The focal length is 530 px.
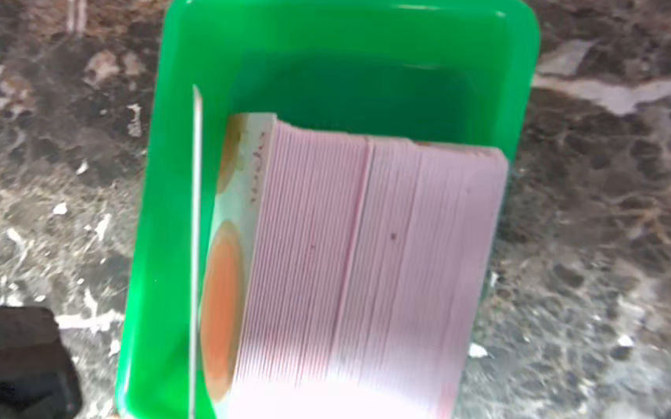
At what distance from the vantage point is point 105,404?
0.206 metres

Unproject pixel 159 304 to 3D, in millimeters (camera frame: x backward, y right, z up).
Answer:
(-158, -55, -28)

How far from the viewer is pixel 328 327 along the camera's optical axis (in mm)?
142

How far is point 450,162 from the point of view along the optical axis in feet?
0.443

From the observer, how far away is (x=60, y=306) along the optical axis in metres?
0.208

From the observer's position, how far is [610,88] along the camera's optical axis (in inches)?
6.84

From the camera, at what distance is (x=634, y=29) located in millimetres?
172

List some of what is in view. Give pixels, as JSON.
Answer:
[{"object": "card", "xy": [195, 246]}]

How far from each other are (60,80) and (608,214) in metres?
0.196

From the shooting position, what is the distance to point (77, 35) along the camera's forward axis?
0.653ft

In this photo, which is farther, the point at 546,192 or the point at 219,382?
the point at 546,192

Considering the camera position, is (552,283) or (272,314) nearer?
(272,314)

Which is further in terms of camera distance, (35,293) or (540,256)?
(35,293)

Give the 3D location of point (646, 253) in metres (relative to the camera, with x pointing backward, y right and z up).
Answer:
(-0.175, 0.081, -0.011)

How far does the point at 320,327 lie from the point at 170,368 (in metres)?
0.055

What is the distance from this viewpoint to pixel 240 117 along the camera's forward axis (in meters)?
0.155
